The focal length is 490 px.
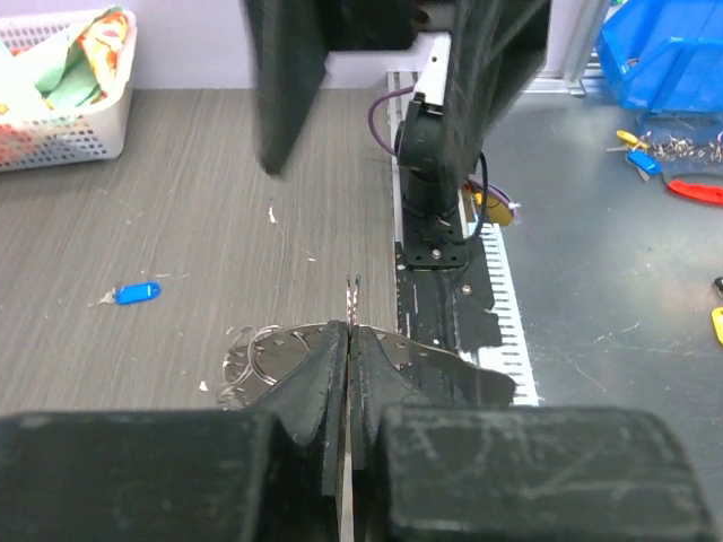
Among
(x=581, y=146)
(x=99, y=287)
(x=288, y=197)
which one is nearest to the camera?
(x=99, y=287)

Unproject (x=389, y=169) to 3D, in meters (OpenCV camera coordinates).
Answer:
(0.037, -0.137, 0.664)

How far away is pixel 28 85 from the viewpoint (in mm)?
599

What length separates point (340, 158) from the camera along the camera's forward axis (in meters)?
0.677

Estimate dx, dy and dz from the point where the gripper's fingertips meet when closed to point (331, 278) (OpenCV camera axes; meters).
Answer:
(-0.029, -0.010, 0.401)

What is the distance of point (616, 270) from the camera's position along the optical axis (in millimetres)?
554

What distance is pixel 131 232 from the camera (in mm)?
593

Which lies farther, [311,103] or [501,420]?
[311,103]

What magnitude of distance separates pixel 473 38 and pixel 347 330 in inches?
3.52

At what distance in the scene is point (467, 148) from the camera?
0.485 feet

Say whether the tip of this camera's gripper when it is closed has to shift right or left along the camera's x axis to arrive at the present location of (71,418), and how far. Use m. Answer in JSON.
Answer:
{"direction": "left", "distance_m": 0.016}

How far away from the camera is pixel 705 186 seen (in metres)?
0.632

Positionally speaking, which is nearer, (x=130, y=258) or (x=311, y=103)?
(x=311, y=103)

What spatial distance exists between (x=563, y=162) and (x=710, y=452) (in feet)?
1.289

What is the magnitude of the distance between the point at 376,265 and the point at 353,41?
1.198 feet

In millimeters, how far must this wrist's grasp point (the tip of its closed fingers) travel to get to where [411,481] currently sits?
118

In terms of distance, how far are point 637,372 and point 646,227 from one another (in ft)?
0.679

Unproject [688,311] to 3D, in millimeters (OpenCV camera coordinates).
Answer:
(348, 43, 520)

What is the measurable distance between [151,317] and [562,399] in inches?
16.66

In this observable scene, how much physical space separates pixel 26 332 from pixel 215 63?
493 millimetres

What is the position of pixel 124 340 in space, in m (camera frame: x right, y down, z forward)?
(-0.246, 0.072, 0.501)

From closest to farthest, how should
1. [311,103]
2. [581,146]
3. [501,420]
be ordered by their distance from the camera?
1. [501,420]
2. [311,103]
3. [581,146]

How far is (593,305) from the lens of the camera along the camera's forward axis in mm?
524

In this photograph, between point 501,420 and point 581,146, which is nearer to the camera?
point 501,420

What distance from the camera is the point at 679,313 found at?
519mm

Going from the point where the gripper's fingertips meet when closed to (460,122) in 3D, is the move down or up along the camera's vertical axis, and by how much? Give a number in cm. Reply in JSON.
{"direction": "up", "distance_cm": 6.2}

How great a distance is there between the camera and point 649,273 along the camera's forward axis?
0.551 metres
